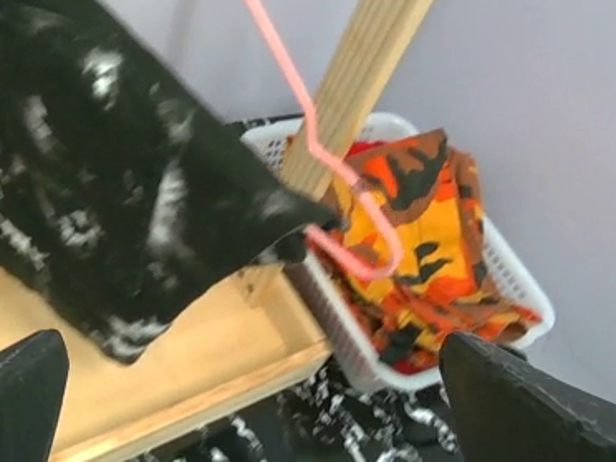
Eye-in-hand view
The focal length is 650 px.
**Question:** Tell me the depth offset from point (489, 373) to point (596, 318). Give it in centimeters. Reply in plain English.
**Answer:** 63.7 cm more distance.

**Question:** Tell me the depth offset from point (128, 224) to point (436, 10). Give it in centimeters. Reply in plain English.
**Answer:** 48.7 cm more distance.

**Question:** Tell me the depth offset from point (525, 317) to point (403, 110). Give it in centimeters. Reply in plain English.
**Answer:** 24.9 cm more distance.

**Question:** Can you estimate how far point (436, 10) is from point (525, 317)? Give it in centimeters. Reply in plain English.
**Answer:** It comes to 42.0 cm.

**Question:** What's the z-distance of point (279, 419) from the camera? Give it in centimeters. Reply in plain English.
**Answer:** That's 64.6 cm.

